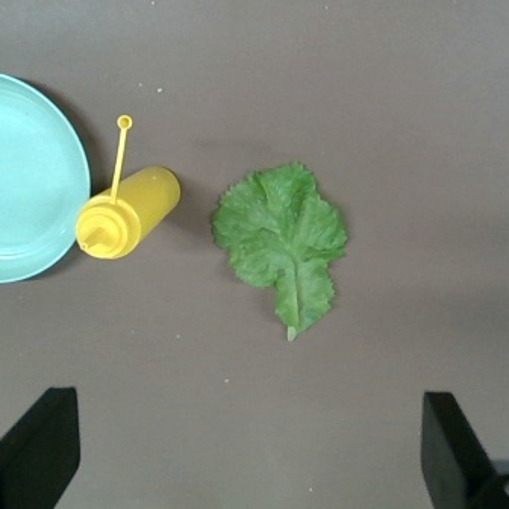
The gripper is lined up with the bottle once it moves 10.4 centimetres left and 1.5 centimetres up.
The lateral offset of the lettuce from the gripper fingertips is 0.4 centimetres right.
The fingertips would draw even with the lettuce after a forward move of 38.6 centimetres.
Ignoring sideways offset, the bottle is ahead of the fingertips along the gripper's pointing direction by 25.2 centimetres.
